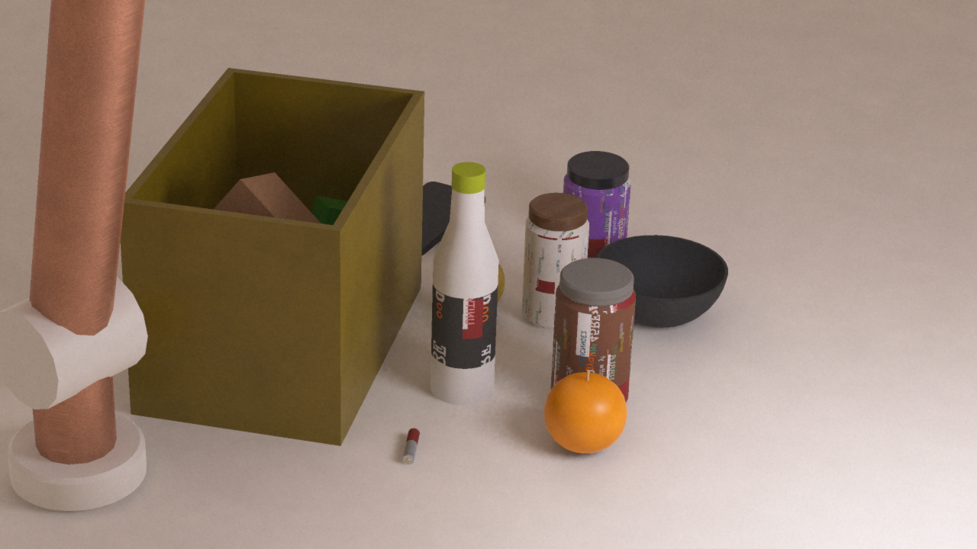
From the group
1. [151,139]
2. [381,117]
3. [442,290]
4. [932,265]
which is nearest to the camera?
[442,290]

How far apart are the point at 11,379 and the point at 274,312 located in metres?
0.233

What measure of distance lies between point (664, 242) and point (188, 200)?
1.624 feet

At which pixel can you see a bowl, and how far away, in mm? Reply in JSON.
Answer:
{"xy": [669, 277], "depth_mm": 2170}

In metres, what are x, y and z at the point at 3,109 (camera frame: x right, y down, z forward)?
(-0.574, -0.196, 2.509)

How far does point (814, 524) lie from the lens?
1828 millimetres

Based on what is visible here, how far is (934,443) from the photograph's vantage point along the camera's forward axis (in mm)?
1946

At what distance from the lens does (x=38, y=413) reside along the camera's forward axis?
1.800 metres

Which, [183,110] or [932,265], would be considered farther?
[183,110]

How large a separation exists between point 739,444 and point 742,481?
6.0cm

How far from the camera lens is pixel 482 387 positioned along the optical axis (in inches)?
77.75

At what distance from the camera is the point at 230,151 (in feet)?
6.917

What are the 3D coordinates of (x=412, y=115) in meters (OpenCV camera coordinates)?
(-0.072, -0.152, 2.022)

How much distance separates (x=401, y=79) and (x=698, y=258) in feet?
1.990

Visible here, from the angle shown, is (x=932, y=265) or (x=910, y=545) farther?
(x=932, y=265)

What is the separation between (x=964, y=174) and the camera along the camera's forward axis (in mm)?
2438

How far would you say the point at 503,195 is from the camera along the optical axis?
7.725 feet

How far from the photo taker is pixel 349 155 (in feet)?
6.899
